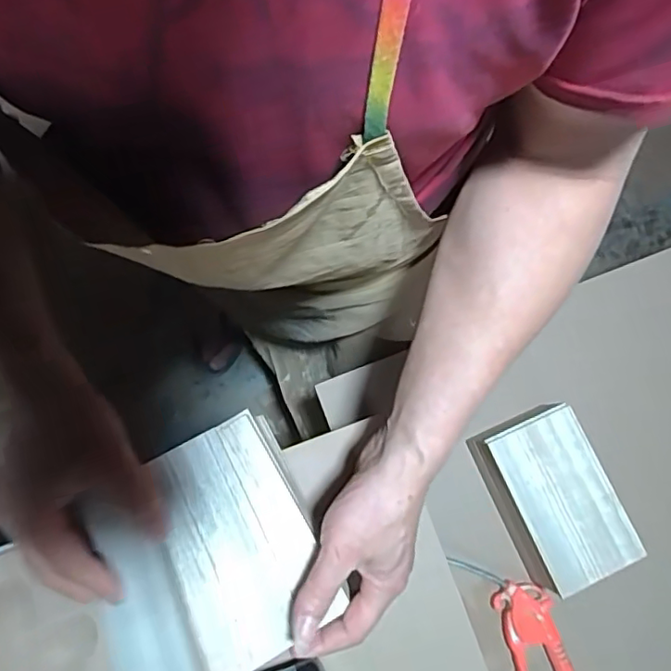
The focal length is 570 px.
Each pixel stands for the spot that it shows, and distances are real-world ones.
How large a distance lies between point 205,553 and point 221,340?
0.955m

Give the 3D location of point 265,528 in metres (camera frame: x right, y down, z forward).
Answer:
(-0.052, 0.143, 0.437)

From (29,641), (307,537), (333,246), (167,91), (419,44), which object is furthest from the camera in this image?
(29,641)

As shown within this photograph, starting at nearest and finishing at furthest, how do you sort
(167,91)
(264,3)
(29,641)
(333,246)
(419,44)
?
1. (264,3)
2. (419,44)
3. (167,91)
4. (333,246)
5. (29,641)

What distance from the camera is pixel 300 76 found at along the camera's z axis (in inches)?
8.00

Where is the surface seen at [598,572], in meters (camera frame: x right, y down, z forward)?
(0.258, 0.231, 0.592)

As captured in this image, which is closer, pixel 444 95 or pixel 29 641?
pixel 444 95

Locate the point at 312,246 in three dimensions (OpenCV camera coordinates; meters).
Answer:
(-0.014, -0.056, 0.354)

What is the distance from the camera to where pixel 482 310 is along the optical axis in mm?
365

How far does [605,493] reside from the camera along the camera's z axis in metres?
0.607

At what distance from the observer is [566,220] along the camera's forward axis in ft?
1.121

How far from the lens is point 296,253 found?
0.359 meters

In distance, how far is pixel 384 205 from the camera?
31.2 centimetres

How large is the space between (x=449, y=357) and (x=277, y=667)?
0.266 meters

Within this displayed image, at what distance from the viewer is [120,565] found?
1.315 ft

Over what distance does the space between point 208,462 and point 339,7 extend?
0.350m

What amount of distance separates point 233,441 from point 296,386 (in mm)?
575

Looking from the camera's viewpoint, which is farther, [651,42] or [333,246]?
[333,246]

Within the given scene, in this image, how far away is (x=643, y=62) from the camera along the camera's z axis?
228 millimetres

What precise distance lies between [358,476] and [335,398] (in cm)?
26.3

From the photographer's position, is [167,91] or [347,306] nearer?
[167,91]

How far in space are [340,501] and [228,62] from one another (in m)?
0.296

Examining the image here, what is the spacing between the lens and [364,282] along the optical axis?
1.886ft
